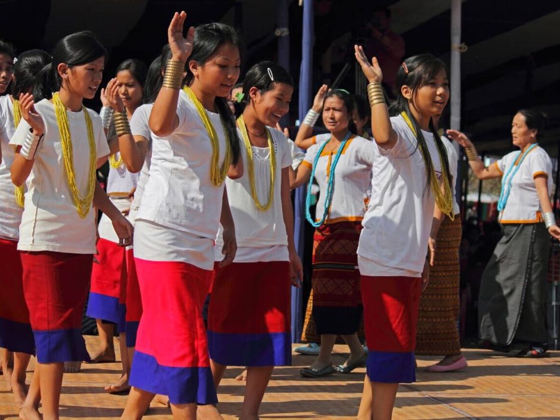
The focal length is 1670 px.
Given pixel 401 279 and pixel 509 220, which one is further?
pixel 509 220

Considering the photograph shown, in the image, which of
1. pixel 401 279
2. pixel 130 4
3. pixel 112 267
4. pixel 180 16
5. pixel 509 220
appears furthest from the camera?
pixel 130 4

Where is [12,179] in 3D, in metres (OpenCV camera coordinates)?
(-1.05, -0.12, 6.58)

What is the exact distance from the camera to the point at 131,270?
26.4ft

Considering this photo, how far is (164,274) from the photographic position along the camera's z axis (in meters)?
5.95

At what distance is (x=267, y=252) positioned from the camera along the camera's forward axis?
739cm

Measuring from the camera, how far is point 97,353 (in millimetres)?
10738

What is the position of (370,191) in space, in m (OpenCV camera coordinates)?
(0.61, -0.13, 11.30)

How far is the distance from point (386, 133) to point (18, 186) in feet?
4.87

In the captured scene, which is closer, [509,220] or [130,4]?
[509,220]

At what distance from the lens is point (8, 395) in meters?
8.45

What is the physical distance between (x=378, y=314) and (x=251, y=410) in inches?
26.9

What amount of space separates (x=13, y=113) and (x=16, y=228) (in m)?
0.54

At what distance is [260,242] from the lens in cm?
739

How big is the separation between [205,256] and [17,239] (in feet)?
6.06

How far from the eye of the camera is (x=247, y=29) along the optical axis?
56.6ft

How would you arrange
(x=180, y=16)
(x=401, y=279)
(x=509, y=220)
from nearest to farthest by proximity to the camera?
(x=180, y=16), (x=401, y=279), (x=509, y=220)

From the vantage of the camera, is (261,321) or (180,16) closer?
(180,16)

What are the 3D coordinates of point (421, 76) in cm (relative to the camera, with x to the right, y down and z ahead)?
(62, -59, 732)

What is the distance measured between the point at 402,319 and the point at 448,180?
81cm

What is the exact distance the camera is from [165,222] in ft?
19.5

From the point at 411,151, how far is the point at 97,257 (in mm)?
3768

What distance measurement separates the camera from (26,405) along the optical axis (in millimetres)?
7129
